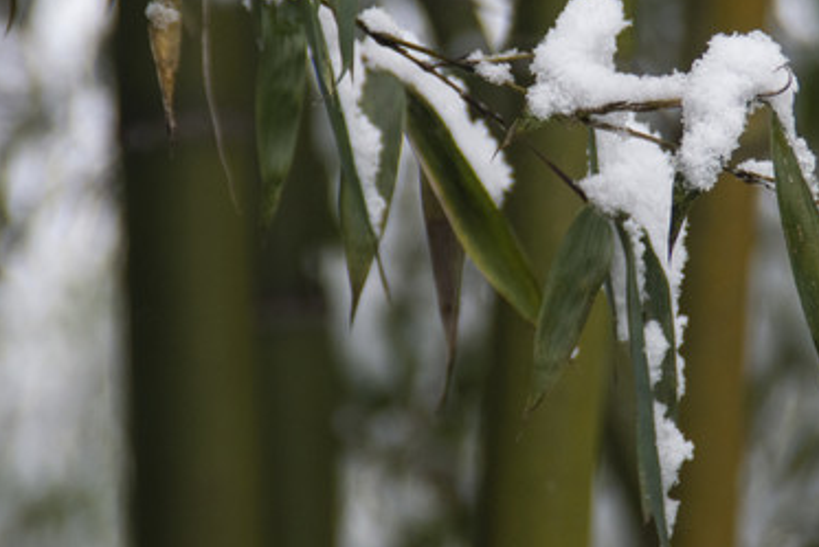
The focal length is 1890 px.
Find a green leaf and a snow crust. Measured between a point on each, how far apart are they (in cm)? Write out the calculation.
Green leaf: pixel (348, 170), depth ≈ 55.2 cm
Snow crust: pixel (694, 91), depth ≈ 53.0 cm
Gap across the image ≈ 10.2 cm
Depth gap = 55.2 - 53.0 = 2.2 cm
Straight-line distance = √(gap across the image² + depth gap²) = √(10.2² + 2.2²) = 10.4 cm
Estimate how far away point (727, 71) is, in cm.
53.8
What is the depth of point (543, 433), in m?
0.70
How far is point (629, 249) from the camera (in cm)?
55.8
